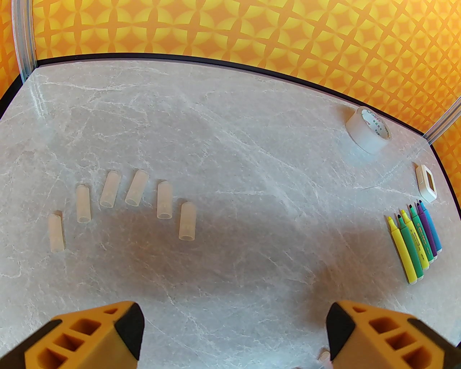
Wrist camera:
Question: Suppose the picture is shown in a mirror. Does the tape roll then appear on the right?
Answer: no

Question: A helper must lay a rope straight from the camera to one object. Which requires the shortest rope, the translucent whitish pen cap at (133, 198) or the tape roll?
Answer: the translucent whitish pen cap

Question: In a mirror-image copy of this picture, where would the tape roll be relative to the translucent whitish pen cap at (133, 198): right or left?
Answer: left

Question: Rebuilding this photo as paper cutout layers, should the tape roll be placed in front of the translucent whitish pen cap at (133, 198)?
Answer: no

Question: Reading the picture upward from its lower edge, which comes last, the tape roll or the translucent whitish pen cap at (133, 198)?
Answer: the tape roll

